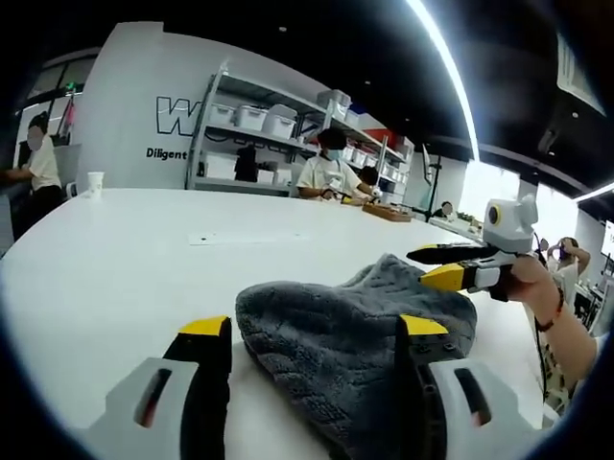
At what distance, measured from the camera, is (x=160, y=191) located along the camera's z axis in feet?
2.21

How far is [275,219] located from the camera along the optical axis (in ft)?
1.95

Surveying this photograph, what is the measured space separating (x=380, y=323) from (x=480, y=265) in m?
0.13

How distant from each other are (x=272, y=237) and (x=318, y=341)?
34.0cm

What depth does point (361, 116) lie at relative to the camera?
3622 mm

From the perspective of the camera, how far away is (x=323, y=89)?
9.475 ft

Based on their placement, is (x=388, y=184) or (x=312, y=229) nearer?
(x=312, y=229)

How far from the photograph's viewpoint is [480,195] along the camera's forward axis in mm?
3838

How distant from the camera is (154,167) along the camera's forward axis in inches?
70.00

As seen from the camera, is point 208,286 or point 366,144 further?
point 366,144

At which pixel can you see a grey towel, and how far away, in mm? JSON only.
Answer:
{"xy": [355, 326], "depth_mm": 132}

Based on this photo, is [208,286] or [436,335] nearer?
[436,335]

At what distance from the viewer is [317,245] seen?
448mm

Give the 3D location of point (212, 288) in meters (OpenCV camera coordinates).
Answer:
(-0.115, 0.070, 0.212)

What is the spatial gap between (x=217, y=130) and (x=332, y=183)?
1.71 meters

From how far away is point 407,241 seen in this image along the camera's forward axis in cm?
69.0

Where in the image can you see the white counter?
(125, 259)

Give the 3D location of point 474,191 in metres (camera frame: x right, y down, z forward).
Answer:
(4.294, -0.995, 3.953)

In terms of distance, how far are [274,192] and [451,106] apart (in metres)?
3.43
